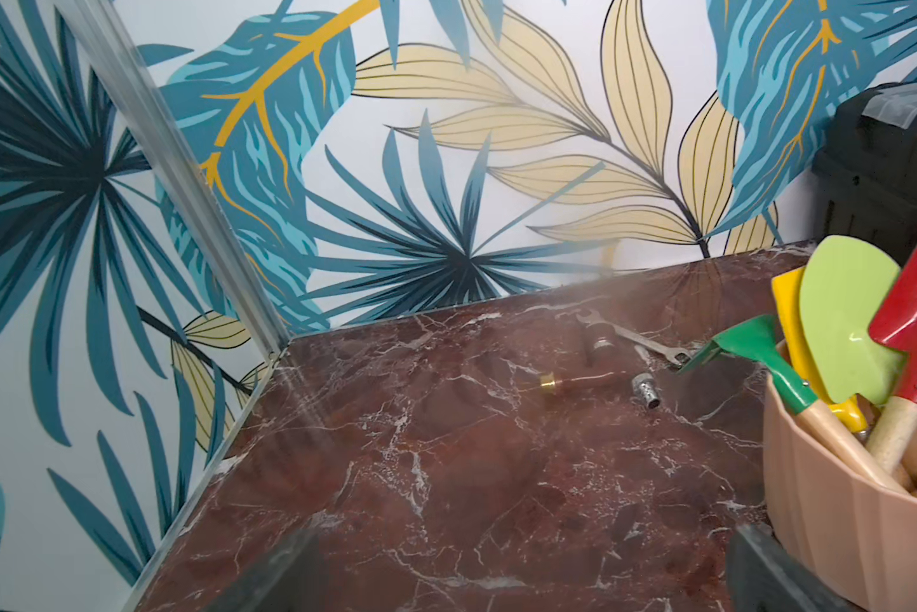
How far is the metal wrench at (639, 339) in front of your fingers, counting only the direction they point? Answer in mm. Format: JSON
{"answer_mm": 357}
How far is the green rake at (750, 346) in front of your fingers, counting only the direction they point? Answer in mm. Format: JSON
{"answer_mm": 163}
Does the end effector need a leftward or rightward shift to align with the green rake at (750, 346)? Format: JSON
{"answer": "right"}
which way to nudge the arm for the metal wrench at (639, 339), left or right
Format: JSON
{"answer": "right"}
